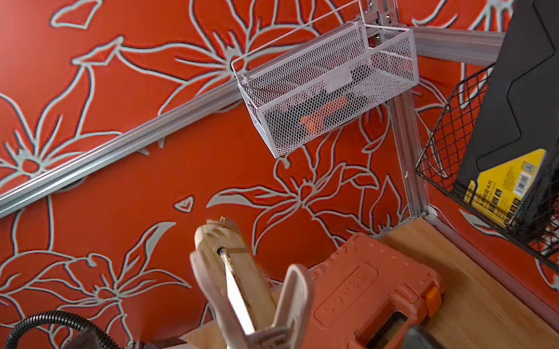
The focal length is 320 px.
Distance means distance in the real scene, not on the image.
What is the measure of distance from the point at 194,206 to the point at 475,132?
1.654ft

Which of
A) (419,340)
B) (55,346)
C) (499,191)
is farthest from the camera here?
(55,346)

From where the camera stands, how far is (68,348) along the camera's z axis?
79 mm

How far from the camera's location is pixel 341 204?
776mm

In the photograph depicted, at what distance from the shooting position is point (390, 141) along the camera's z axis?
744mm

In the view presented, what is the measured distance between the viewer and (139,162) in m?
0.596

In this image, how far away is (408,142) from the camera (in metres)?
0.727

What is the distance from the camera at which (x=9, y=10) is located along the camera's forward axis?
0.445m

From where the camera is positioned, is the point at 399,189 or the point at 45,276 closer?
the point at 45,276

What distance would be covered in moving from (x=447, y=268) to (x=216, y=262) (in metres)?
0.600

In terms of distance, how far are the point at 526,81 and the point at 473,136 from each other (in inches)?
2.77

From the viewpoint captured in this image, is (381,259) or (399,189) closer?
(381,259)

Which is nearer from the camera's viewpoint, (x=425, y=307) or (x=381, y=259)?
(x=425, y=307)

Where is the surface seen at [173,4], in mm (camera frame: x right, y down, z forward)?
(-177, -262, 509)

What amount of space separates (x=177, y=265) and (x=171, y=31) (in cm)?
46.0

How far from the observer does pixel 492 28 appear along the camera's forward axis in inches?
16.92

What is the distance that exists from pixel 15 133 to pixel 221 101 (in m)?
0.357

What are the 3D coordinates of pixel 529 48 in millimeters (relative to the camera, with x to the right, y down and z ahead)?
(225, -108, 310)

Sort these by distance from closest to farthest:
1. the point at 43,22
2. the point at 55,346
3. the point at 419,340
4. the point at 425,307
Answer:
the point at 419,340 < the point at 43,22 < the point at 425,307 < the point at 55,346

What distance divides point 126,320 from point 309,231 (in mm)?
466

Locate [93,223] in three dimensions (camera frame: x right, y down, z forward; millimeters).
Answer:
(-372, 90, 618)

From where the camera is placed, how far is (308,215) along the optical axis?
76.2 cm

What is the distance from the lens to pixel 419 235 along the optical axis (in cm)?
73.9
